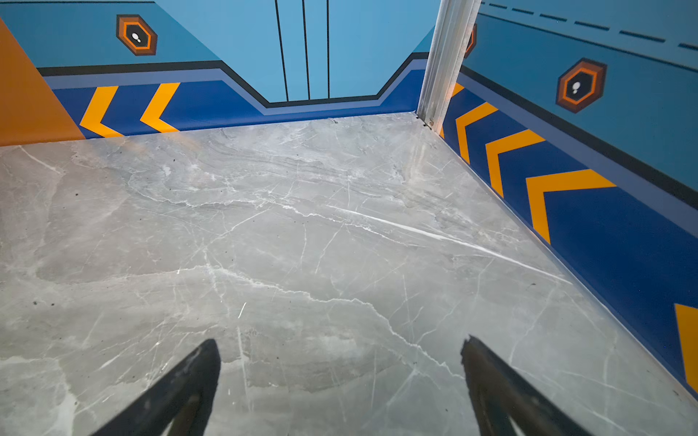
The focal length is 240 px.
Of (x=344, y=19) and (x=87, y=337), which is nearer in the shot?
(x=87, y=337)

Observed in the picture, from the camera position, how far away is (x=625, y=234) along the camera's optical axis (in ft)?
0.751

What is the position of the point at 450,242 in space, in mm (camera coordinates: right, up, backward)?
(106, -28, -239)

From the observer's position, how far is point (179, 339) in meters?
0.174

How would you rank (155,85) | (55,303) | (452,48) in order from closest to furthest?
(55,303)
(155,85)
(452,48)

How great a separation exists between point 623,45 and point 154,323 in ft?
1.448

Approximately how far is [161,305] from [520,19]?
471 mm

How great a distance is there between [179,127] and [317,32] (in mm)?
267

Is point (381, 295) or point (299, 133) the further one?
point (299, 133)

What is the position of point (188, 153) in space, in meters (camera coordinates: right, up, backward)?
(-0.211, 0.075, -0.335)

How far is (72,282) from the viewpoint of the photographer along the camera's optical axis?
0.662ft

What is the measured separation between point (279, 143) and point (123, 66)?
0.238 m

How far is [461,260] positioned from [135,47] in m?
0.479

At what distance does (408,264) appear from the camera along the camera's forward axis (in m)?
0.221

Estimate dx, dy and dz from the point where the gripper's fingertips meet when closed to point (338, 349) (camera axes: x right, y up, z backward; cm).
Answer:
(-0.2, -4.0, -7.8)

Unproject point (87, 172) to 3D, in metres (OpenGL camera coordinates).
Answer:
(-0.314, 0.046, -0.301)

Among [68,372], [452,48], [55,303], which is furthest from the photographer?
[452,48]

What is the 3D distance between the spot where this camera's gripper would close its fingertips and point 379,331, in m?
0.097

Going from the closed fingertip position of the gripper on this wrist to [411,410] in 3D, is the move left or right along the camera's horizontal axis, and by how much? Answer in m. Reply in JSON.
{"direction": "right", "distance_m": 0.043}

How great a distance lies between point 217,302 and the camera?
0.193 metres

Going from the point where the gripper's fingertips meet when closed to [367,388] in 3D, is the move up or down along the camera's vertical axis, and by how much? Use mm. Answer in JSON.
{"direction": "down", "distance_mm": 56}

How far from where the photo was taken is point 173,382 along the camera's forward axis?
7.1 cm

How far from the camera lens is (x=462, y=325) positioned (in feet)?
0.611

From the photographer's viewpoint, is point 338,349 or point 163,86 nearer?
point 338,349

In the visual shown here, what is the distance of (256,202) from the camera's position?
10.70 inches

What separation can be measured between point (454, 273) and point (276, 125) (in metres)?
0.327

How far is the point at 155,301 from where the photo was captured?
0.193 meters
